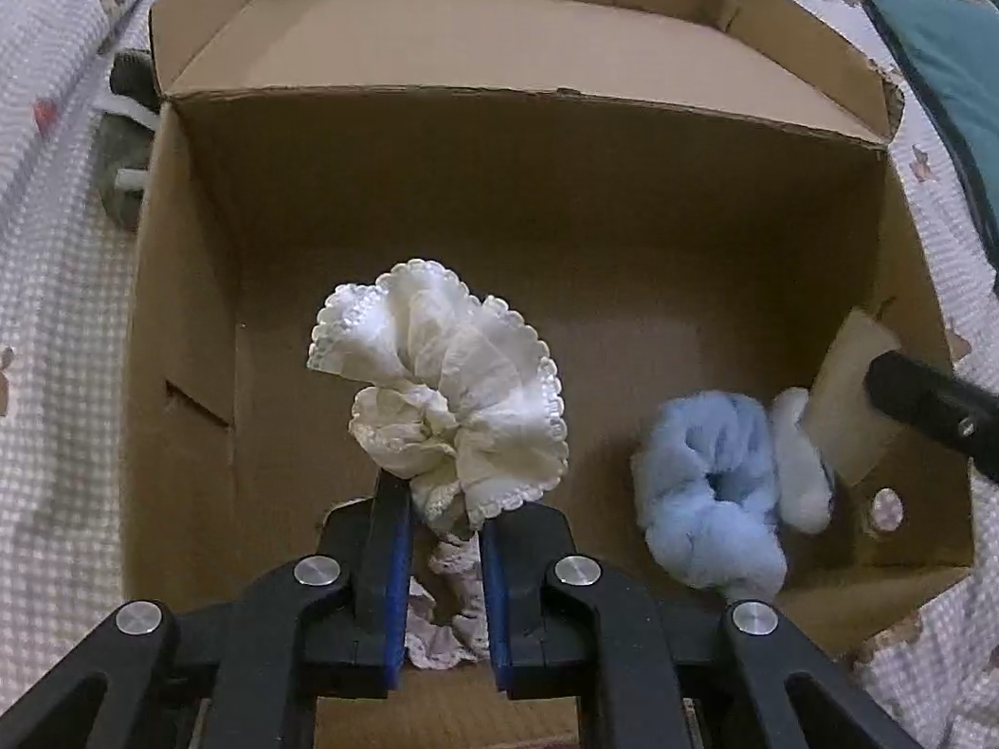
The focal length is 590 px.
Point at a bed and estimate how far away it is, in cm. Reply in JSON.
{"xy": [8, 247], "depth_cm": 25.1}
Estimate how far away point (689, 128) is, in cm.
18.6
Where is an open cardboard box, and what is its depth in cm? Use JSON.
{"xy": [519, 191], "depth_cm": 22.3}
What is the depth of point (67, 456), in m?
0.216
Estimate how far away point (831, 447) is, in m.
0.155
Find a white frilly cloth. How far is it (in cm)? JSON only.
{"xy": [444, 380], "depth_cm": 8.6}
